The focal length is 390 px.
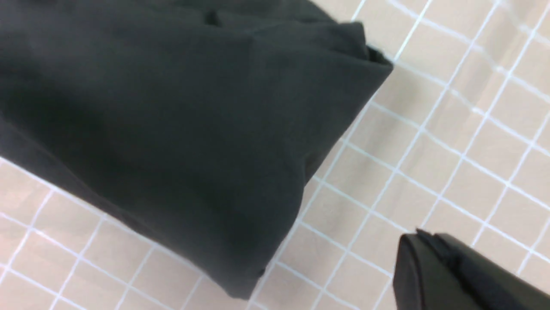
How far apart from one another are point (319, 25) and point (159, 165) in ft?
0.55

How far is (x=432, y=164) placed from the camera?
0.33 metres

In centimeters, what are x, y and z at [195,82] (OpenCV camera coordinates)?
(-6.8, -6.2, 30.6)

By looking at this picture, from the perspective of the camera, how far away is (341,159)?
324mm

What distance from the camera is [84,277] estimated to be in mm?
325

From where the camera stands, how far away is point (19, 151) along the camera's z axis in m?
0.32

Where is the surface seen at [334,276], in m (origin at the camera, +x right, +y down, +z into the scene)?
(0.043, 0.095, 0.327)

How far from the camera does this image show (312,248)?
0.33 meters

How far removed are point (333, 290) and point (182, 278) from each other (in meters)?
0.13

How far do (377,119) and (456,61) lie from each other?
0.08 m

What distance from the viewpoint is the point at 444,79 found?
0.32 m

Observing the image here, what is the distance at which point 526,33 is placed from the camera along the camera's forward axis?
319 millimetres

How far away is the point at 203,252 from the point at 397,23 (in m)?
0.24

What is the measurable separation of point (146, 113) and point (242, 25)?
10.2cm

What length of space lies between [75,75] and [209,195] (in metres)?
0.14

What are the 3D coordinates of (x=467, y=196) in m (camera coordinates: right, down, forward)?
(0.153, 0.029, 0.326)

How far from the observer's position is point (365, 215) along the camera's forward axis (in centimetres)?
32.5

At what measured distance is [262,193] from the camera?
313mm
